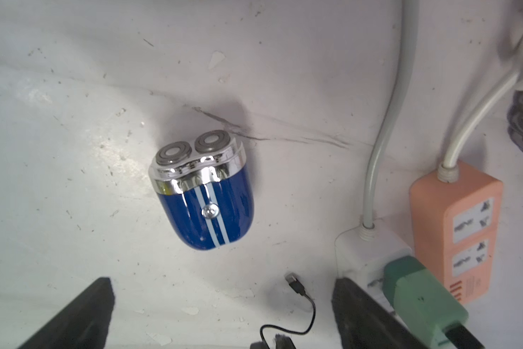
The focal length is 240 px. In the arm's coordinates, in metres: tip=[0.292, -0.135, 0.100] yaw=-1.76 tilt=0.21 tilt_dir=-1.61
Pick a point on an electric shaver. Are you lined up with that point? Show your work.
Electric shaver: at (205, 198)
Where the gripper would land: (210, 215)
Gap right in the picture ≈ -0.002 m
Gap up in the picture ≈ 0.012 m
Picture right, in the arm's axes = (cos(yaw), sin(yaw)) = (cos(-1.76), sin(-1.76)) = (-0.188, -0.982)
Picture up, in the arm's axes = (-sin(yaw), cos(yaw)) = (0.982, -0.188)
Move = gap right × picture right + gap up × picture up = -0.002 × (-0.188, -0.982) + 0.012 × (0.982, -0.188) = (0.012, 0.000) m
Target = tip + move = (0.292, -0.135) + (0.012, 0.000) = (0.304, -0.135) m
Distance to move = √(0.012² + 0.000²) = 0.012 m
Lined up (within 0.02 m)? 0.012 < 0.02, so yes
